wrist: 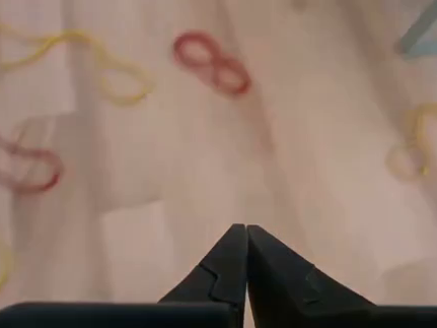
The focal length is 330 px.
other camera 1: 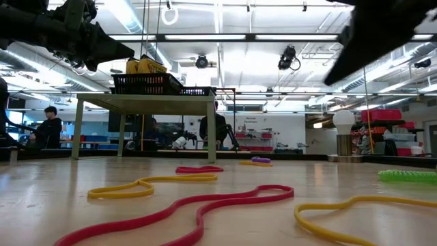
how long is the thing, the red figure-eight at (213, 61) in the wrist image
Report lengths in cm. 7.5 cm
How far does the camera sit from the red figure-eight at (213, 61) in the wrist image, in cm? 27.4 cm
